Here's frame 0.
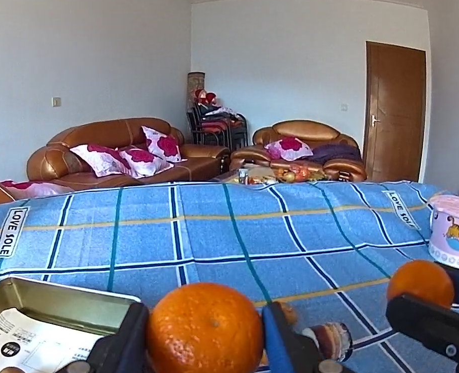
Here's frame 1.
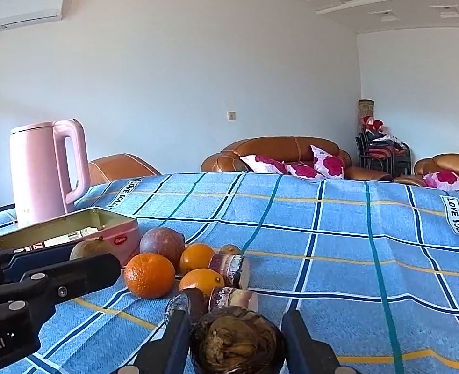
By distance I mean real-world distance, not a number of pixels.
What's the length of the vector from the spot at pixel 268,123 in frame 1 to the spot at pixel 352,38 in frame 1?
8 feet
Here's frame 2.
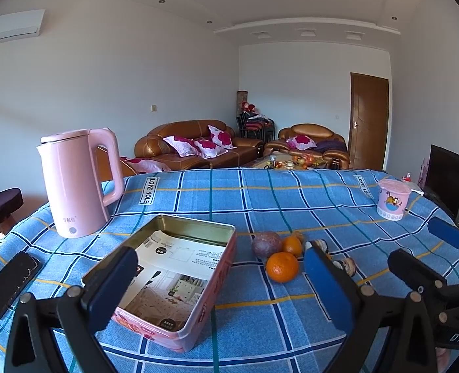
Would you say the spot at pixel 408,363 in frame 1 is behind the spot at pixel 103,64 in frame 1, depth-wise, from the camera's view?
No
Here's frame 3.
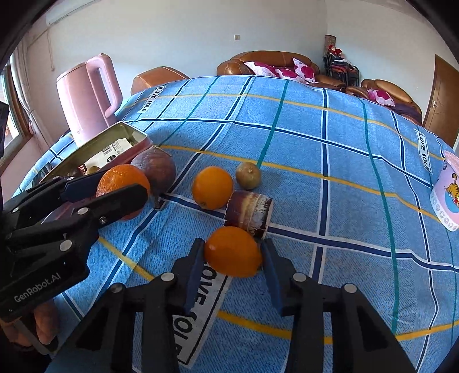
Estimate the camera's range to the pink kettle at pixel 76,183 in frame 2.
1 foot
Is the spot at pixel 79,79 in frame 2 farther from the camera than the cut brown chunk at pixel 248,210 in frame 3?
Yes
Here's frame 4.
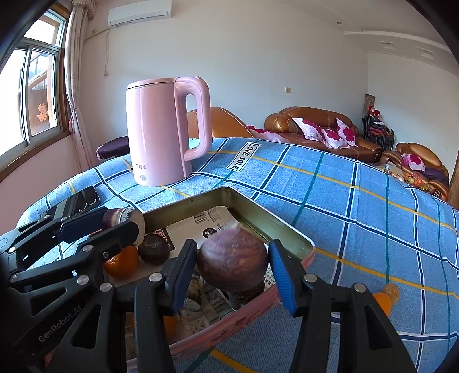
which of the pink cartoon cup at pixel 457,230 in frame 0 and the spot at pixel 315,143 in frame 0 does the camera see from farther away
The spot at pixel 315,143 in frame 0
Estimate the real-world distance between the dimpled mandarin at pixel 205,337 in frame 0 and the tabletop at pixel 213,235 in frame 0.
1 foot
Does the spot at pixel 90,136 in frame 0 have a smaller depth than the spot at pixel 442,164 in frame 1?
Yes
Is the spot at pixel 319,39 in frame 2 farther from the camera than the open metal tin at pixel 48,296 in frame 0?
Yes
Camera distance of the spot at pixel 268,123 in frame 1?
11 feet
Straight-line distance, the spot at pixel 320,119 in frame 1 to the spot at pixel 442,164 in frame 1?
6 feet
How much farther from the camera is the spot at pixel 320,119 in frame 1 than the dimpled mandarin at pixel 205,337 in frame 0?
12 feet
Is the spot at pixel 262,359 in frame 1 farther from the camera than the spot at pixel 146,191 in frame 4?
No
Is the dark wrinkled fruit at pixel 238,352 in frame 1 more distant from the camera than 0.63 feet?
No
